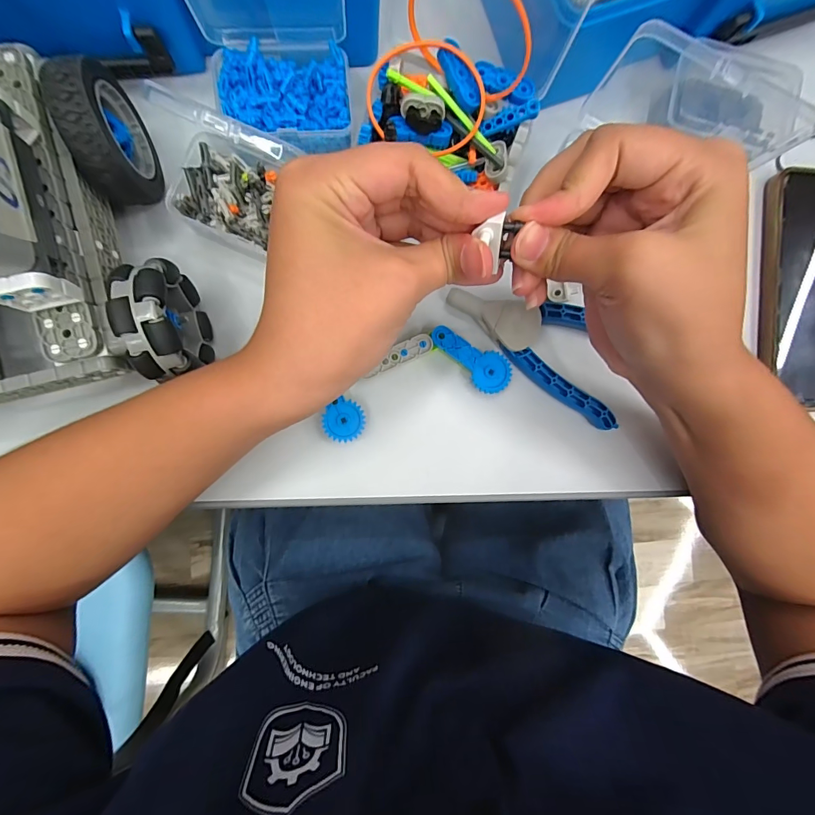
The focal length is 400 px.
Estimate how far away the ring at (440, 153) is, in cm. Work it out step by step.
Edges: (366, 97), (487, 97)
Real size ≈ 6.7 cm
Size in the image = 487 − 366 = 121 px
Depth = focal length × real size ÷ size in the image = 400 × 6.7 ÷ 121 = 22.1 cm
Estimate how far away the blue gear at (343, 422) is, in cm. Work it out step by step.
Edges: (342, 395), (342, 442)
Real size ≈ 2.9 cm
Size in the image = 442 − 395 = 47 px
Depth = focal length × real size ÷ size in the image = 400 × 2.9 ÷ 47 = 24.7 cm
